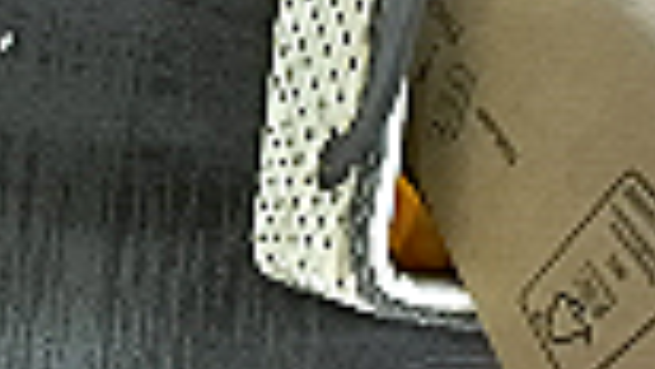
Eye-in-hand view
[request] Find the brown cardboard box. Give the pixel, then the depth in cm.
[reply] [594, 187], 22.9 centimetres
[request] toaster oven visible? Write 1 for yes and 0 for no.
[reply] 0
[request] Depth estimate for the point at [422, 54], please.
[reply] 37.5 centimetres.
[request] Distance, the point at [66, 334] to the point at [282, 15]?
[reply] 27.5 centimetres.
